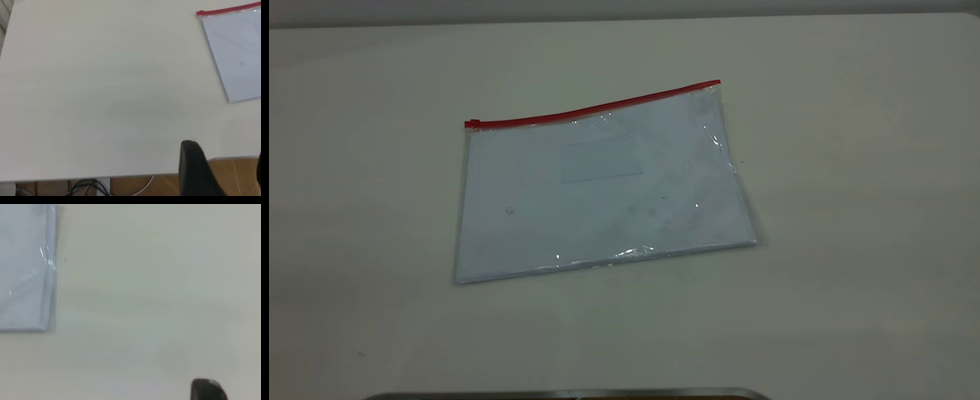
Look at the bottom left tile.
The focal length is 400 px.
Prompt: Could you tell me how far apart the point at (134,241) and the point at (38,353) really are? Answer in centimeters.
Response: 20.6 centimeters

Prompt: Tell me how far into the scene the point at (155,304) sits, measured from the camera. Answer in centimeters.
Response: 51.1 centimeters

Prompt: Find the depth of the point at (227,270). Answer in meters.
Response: 0.543 meters

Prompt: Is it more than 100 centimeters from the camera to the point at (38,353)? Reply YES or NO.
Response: NO

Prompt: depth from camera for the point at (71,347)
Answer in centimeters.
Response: 47.6 centimeters

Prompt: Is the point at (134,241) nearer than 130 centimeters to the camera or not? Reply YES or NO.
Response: YES

